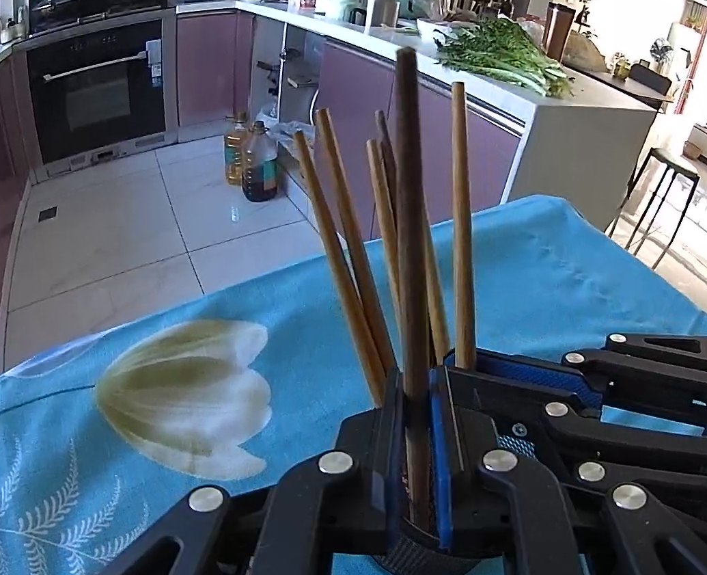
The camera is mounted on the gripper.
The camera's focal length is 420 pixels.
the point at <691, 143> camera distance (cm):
314.1
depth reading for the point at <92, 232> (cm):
151.3
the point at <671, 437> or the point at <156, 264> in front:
point at <671, 437>
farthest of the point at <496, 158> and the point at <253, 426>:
point at <496, 158>
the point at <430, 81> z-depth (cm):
80.8
